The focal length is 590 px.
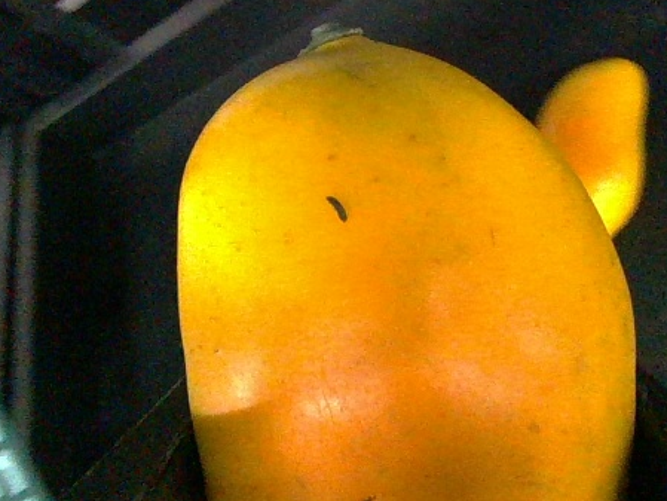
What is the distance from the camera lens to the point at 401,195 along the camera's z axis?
69mm

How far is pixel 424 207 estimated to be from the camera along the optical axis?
0.068 metres

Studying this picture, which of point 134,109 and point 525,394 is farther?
point 134,109

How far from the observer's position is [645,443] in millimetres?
79

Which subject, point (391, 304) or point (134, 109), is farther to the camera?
point (134, 109)

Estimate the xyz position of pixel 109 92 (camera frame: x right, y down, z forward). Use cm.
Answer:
(-21.9, -15.4, 58.6)

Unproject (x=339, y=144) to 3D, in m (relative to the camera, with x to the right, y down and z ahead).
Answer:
(0.001, -0.013, 0.071)

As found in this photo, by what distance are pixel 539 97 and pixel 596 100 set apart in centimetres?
6.8

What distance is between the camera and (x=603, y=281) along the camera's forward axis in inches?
2.89

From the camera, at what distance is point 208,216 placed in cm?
7.7

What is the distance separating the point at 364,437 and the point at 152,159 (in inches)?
22.85

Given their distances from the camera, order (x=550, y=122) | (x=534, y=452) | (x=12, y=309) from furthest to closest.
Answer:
(x=12, y=309), (x=550, y=122), (x=534, y=452)

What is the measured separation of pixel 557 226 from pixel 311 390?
36mm

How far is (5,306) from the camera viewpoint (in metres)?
0.567

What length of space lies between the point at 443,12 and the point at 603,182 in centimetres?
21.4

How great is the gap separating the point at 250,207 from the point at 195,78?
1.791 ft

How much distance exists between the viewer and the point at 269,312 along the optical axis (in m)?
0.070

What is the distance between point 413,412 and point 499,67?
0.397 m

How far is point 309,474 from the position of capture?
0.068 metres

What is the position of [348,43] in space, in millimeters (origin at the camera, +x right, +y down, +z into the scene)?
(2, -31, 87)

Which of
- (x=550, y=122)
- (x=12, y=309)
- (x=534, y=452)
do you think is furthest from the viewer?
(x=12, y=309)

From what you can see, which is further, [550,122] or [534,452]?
[550,122]

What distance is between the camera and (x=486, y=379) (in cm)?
6.6
